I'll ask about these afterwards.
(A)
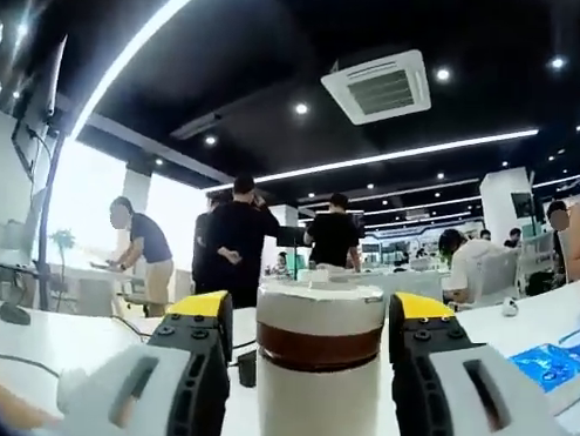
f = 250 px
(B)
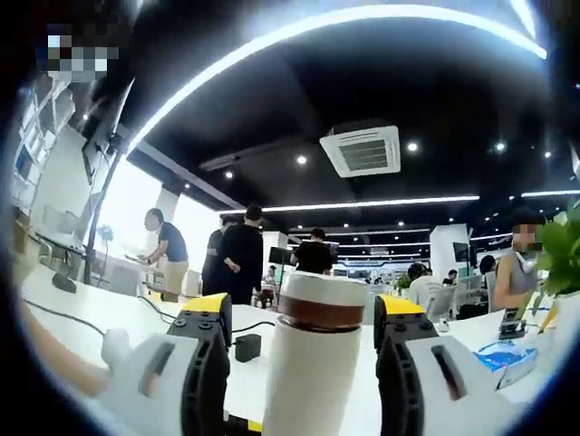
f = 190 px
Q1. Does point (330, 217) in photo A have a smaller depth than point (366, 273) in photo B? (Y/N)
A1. Y

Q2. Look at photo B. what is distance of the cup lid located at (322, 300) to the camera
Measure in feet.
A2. 0.3 feet

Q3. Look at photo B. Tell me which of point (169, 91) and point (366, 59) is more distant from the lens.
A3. point (169, 91)

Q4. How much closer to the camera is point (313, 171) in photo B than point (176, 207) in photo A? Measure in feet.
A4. 4.4 feet

